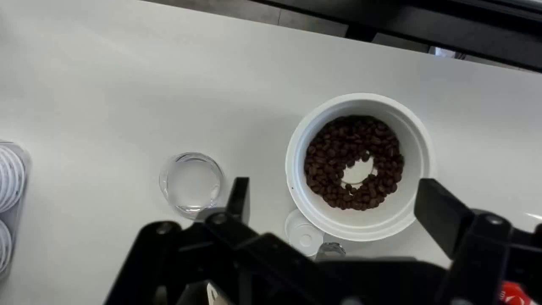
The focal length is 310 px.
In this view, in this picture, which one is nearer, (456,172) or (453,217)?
(453,217)

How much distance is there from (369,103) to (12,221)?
0.514m

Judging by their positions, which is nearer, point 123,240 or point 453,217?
point 453,217

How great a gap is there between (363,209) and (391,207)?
3.2 cm

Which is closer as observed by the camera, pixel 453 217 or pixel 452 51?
pixel 453 217

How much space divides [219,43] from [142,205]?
240 millimetres

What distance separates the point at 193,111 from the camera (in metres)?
0.411

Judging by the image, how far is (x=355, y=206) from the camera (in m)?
0.393

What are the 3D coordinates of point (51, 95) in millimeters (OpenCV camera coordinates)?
(-308, -82, 434)

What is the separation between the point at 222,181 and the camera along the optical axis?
41.0 centimetres

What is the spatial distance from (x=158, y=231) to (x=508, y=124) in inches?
16.44

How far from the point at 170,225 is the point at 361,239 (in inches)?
11.64

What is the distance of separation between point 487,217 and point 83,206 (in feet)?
1.543

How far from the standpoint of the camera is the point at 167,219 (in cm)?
42.1

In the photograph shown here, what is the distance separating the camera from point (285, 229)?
0.398 metres

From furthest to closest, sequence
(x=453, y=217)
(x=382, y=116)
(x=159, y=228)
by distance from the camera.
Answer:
(x=382, y=116), (x=453, y=217), (x=159, y=228)

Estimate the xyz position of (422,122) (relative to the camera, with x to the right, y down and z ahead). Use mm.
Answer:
(184, -39, 382)

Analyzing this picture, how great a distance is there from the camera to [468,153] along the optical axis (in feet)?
1.239

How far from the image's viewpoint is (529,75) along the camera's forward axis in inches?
14.53

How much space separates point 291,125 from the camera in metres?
0.390

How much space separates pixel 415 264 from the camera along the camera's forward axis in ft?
0.310

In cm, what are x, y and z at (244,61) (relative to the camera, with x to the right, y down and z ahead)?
(-3.7, -11.9, 40.1)

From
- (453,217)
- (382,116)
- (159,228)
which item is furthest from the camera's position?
(382,116)
